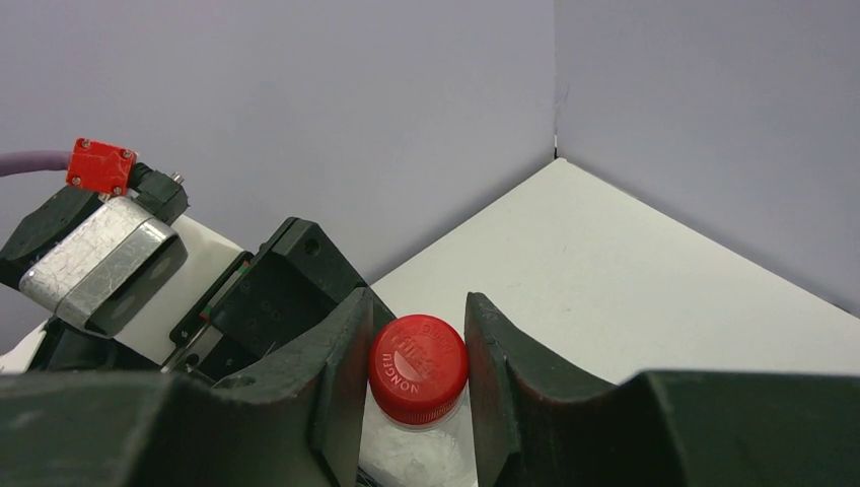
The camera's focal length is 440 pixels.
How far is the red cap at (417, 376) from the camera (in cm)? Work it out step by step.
Physical span ≈ 2.8 cm
Edge pixels: (412, 424), (424, 316)
Span in pixels = √((424 - 412)² + (424 - 316)²) = 109 px
Distance = focal length · physical span / span in pixels = 440 · 2.8 / 109 = 11.3 cm
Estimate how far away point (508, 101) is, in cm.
82.2
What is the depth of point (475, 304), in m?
0.125
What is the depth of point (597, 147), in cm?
87.6
